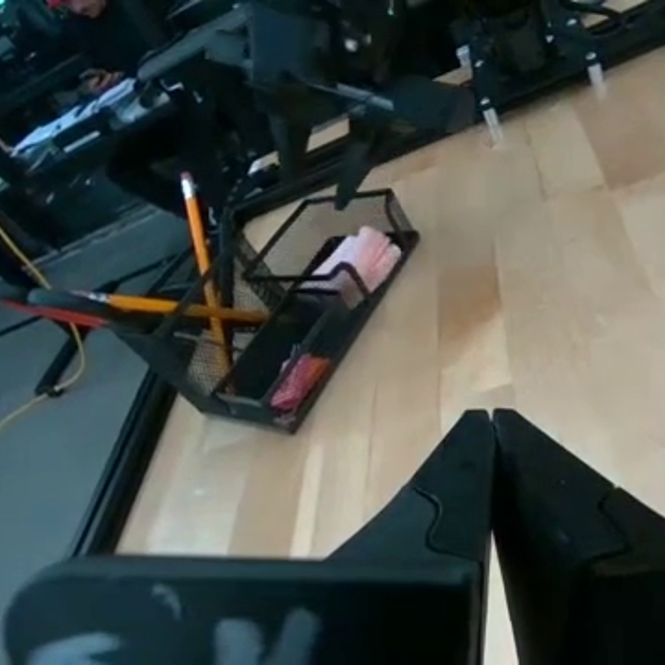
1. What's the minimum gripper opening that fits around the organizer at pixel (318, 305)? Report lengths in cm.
It's about 12.3 cm across.
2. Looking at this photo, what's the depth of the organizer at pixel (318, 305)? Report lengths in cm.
Depth: 44.8 cm.
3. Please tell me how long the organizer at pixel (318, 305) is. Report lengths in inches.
Around 8.7 in, longest side.
